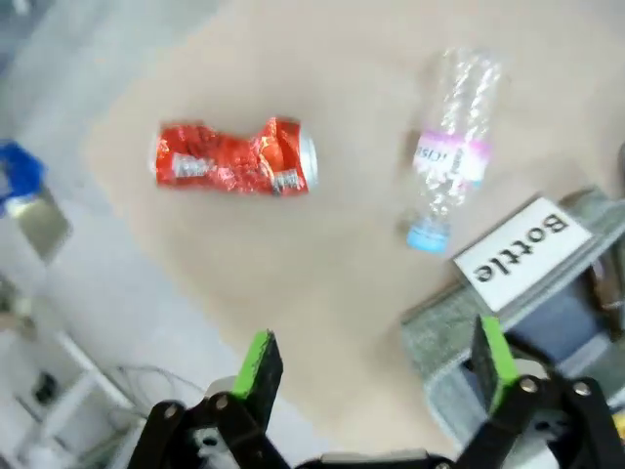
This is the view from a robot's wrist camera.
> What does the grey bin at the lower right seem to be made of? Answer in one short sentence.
It seems to be made of fabric.
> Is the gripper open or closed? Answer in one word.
Open
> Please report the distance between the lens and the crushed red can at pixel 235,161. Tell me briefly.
The camera is 10.3 in from the crushed red can at pixel 235,161.
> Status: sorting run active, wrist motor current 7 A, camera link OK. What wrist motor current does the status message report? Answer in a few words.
7 A
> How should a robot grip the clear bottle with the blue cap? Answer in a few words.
Gently, to avoid squashing it
